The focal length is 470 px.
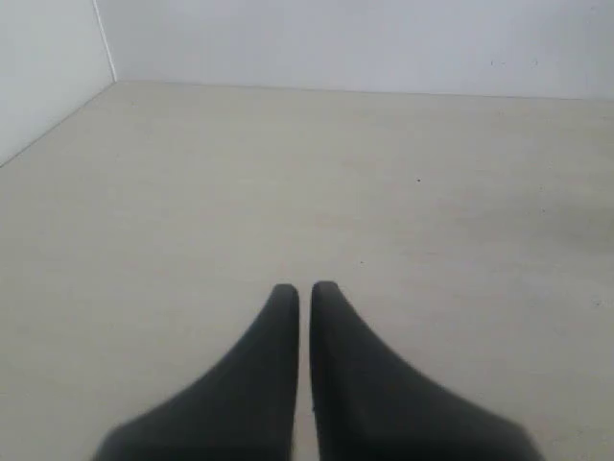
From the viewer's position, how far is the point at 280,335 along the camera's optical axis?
0.09 m

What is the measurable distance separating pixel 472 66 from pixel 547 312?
0.39 m

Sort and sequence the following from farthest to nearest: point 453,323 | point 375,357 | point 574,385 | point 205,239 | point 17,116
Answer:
point 17,116 → point 205,239 → point 453,323 → point 574,385 → point 375,357

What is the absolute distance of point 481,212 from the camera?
1.436 ft

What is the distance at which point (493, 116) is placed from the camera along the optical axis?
1.998 feet

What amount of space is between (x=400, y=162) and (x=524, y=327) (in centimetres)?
23.3

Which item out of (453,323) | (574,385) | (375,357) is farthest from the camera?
(453,323)

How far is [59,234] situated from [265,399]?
0.41m

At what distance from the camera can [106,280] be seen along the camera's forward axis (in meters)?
0.37

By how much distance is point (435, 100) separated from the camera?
25.76 inches

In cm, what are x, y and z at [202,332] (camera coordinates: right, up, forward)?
(-7.1, -8.5, 32.7)

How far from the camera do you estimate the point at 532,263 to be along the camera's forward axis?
38.1 centimetres

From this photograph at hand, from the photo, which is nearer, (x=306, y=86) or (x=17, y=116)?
(x=17, y=116)

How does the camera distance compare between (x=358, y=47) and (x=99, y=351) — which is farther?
(x=358, y=47)

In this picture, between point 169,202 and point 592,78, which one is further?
point 592,78

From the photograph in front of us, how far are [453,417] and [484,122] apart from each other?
1.934 ft

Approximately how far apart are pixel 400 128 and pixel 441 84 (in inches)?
4.57

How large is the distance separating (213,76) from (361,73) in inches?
8.78

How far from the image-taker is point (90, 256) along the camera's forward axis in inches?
15.50

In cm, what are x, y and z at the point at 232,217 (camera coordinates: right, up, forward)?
(-6.7, -0.8, 43.6)

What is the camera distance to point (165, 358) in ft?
1.02

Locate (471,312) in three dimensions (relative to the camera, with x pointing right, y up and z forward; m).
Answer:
(0.119, -0.074, 0.339)

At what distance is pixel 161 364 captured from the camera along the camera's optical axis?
1.005 ft
